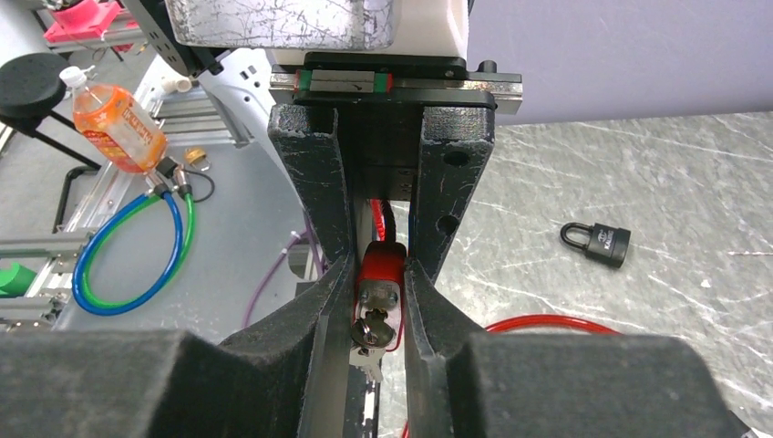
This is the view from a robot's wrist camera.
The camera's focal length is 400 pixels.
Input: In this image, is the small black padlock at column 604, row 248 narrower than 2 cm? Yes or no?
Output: No
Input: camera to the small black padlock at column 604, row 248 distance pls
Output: 54.4 cm
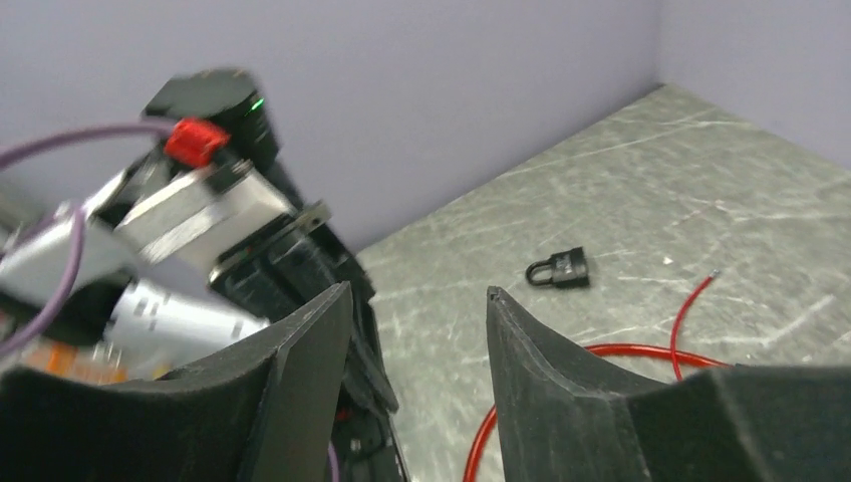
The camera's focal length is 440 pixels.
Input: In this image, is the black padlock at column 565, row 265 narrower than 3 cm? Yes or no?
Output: No
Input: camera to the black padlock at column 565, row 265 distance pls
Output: 61.6 cm
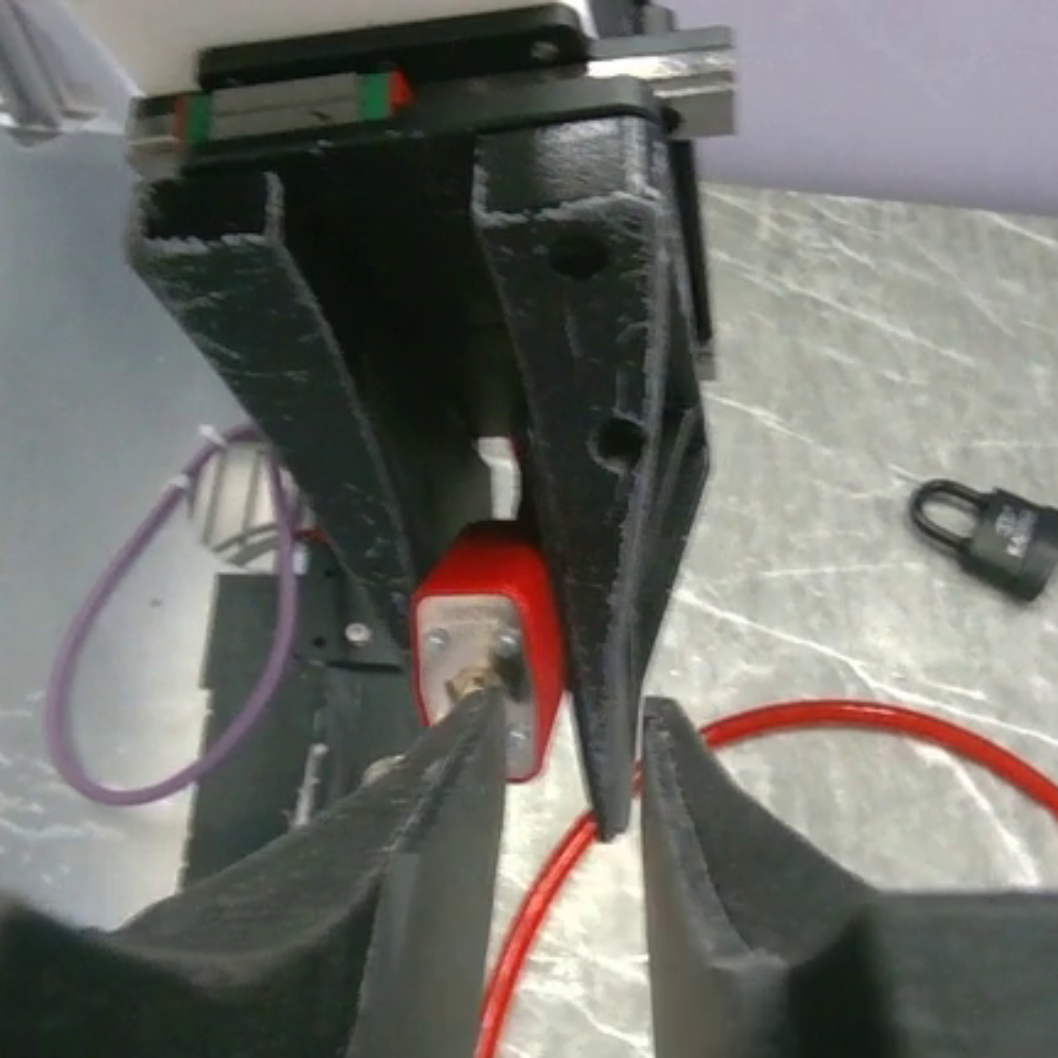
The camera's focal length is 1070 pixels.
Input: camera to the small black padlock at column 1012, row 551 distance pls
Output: 60.7 cm
